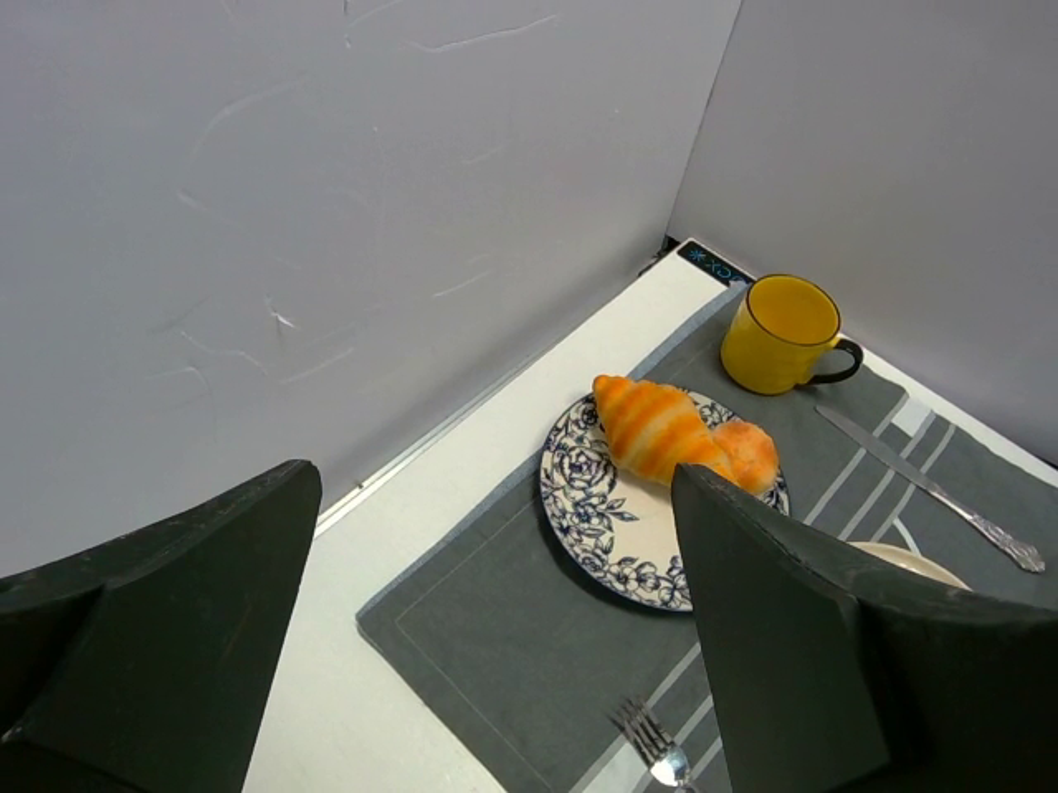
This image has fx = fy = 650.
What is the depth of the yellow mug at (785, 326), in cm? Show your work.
Real span ≈ 10.9 cm
Endpoints: (775, 274), (798, 386)
Apparent span = √((798 − 775)² + (386 − 274)²) = 114 px
Depth = focal length × real span ÷ apparent span = 650 × 10.9 ÷ 114 = 62.1 cm
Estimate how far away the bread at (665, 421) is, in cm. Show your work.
Real span ≈ 8.0 cm
Endpoints: (655, 481), (672, 386)
Apparent span = √((672 − 655)² + (481 − 386)²) = 97 px
Depth = focal length × real span ÷ apparent span = 650 × 8.0 ÷ 97 = 53.6 cm
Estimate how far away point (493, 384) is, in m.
0.66
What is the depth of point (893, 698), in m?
0.06
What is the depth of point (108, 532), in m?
0.39
